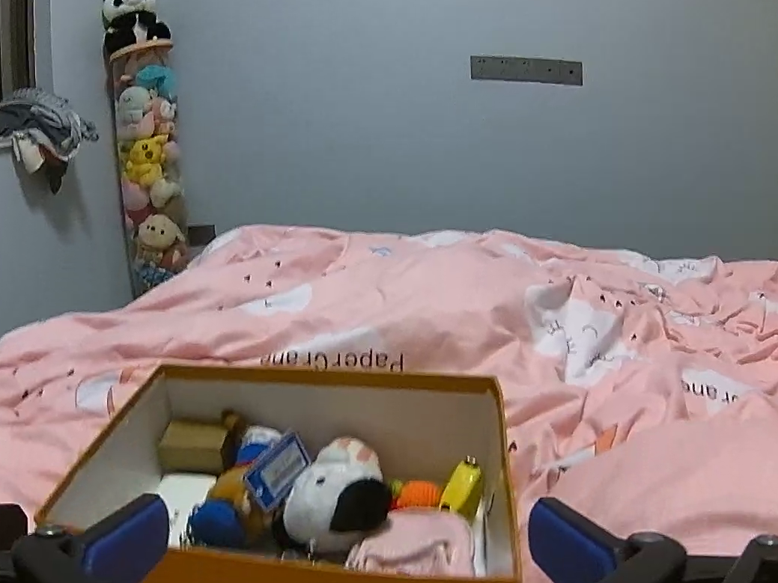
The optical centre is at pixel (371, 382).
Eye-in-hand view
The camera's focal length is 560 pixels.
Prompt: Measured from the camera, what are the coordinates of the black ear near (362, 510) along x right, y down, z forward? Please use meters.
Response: (0.006, 0.099, 0.384)

